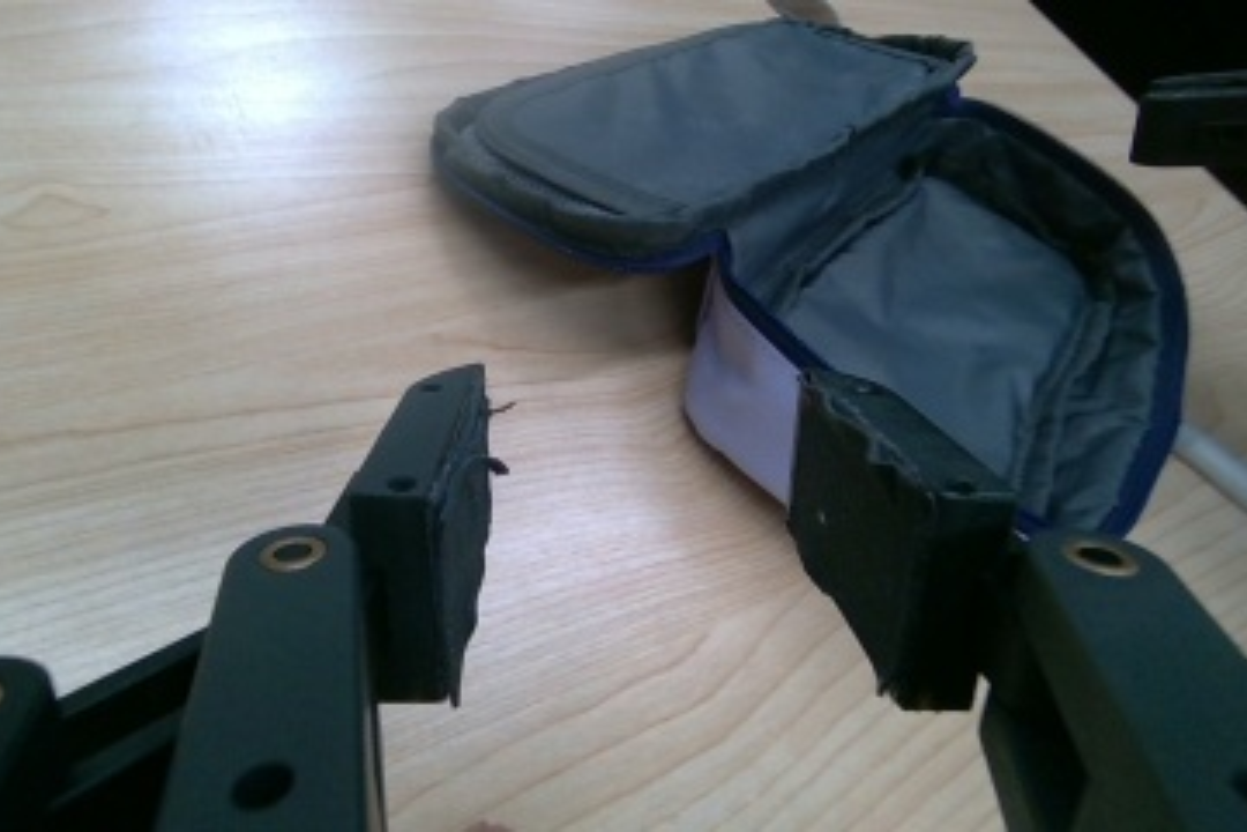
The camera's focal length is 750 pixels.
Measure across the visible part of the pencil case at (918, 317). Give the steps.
Actual size ~ 21.1 cm
Edge pixels: (631, 54), (1134, 515)
Size in pixels = sqrt((1134 - 631)**2 + (515 - 54)**2) = 682 px
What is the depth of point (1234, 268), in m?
0.394
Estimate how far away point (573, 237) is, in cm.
19.5
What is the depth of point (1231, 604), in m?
0.253
